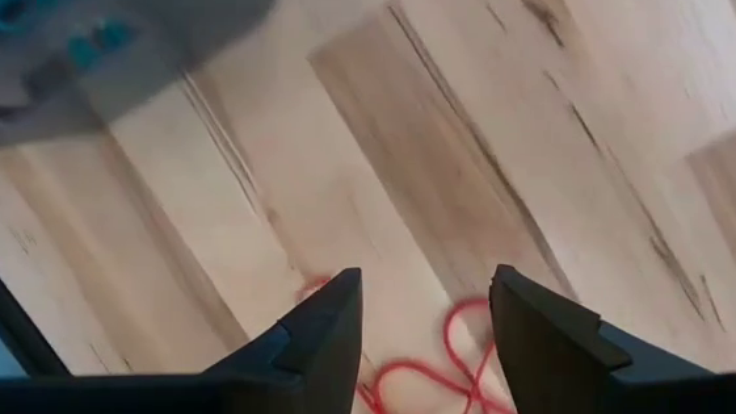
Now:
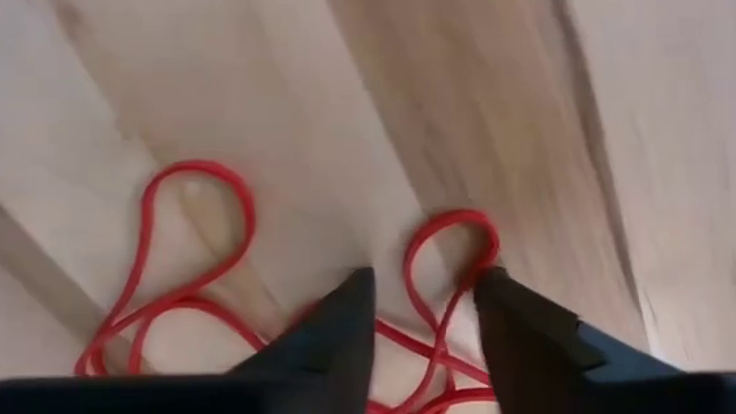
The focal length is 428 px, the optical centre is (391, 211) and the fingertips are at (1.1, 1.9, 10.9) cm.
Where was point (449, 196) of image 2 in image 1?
[465, 291]
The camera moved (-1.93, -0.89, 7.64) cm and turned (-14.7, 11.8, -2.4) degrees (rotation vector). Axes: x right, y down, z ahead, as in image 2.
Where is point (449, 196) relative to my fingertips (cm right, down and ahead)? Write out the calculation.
In image 1: (465, 291)
Lens distortion: small
Without the rotation = (465, 291) rotated by (14.7, -11.8, 2.4) degrees = (374, 181)
Shift in x = 374 - 449 = -75 px
Pixels from centre = 374 - 391 = -17 px
Depth = (focal length * move right - pixels from centre * move ahead) / shift = (428 * (-1.93) - (-17) * 7.64) / (-75) = (-826.04 - (-129.88)) / (-75) = -696.16 / (-75) = 9.3 cm
Right of the camera = (x - centre x) * depth / focal length = (449 - 391) * 9.3 / 428 = 1.3 cm
Down from the camera = (y - centre y) * depth / focal length = (196 - 211) * 9.3 / 428 = -0.3 cm
From the fingertips = (right, down, depth) - fingertips = (1.3, -0.3, 9.3) - (1.1, 1.9, 10.9) = (0.2, -2.2, -1.6) cm
Is that point where the fingertips would close? no
